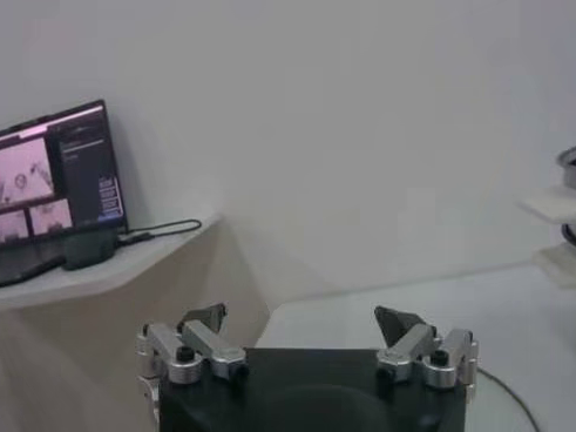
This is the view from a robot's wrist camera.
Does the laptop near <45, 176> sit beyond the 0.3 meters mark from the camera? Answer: yes
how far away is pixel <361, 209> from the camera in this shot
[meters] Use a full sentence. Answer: The range from the camera to pixel <361, 209> is 0.699 meters.
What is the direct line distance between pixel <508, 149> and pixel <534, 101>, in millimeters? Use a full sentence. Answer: A string stretched from pixel <508, 149> to pixel <534, 101> would measure 81 millimeters.
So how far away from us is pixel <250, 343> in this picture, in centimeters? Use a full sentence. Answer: From the lens, pixel <250, 343> is about 80.4 centimeters away.
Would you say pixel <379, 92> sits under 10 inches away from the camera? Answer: no
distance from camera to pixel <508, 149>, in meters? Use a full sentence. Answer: From the viewpoint of this photo, pixel <508, 149> is 0.630 meters away.
